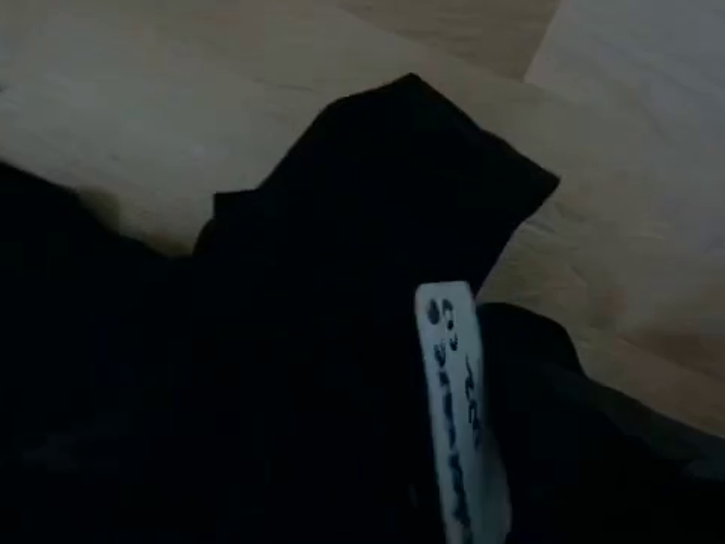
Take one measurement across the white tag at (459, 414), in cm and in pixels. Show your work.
Actual span ≈ 1.1 cm
Edges: (431, 418), (483, 411)
Span in the image = √((483 - 431)² + (418 - 411)²) = 52 px
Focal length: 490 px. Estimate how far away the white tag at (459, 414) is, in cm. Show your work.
Distance from the camera = focal length · actual span / span in the image = 490 · 1.1 / 52 = 10.4 cm
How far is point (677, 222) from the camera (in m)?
0.11
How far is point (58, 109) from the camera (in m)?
0.12
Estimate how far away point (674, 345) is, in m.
0.11
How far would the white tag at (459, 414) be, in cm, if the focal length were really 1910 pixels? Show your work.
Distance from the camera = focal length · actual span / span in the image = 1910 · 1.1 / 52 = 40.4 cm
